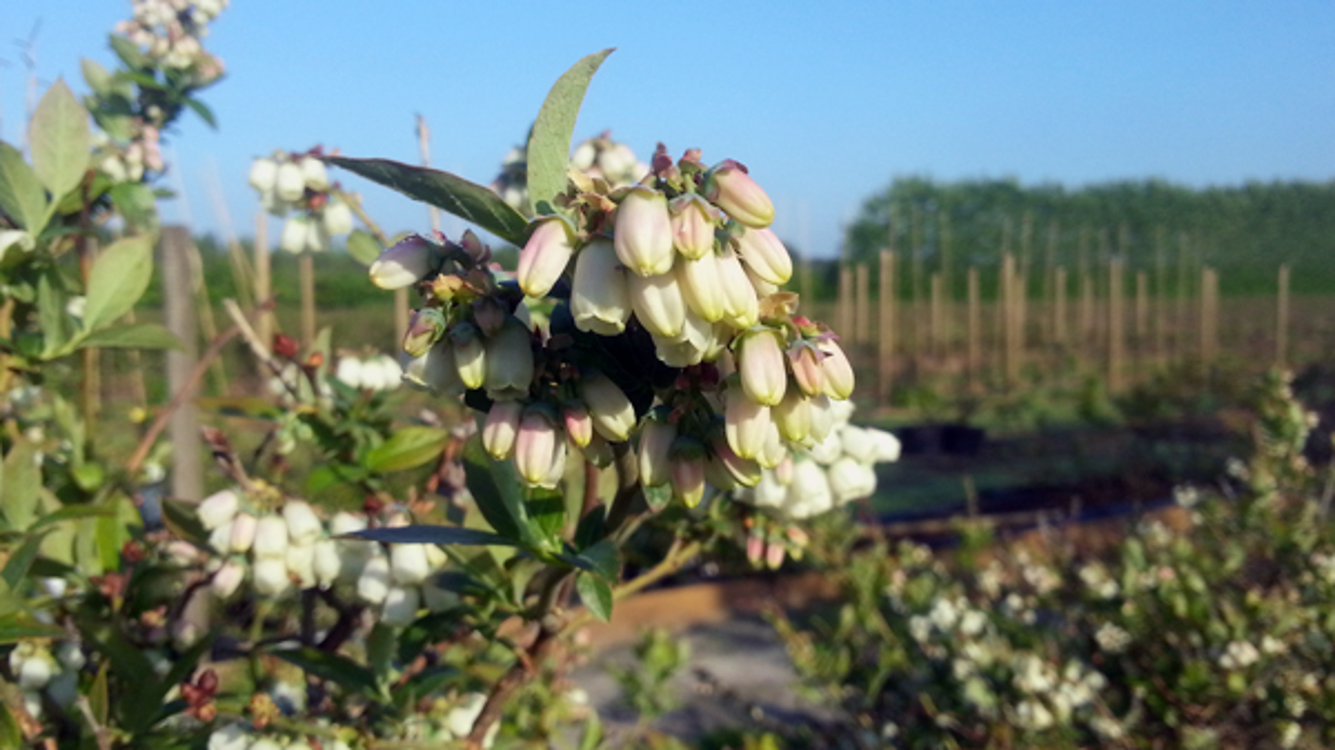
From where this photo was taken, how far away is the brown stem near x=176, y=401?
Close to 30.2 centimeters.

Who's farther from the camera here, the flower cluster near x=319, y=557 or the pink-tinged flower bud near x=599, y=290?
The flower cluster lies farther out.

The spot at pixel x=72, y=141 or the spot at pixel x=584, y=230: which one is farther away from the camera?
The spot at pixel x=72, y=141.

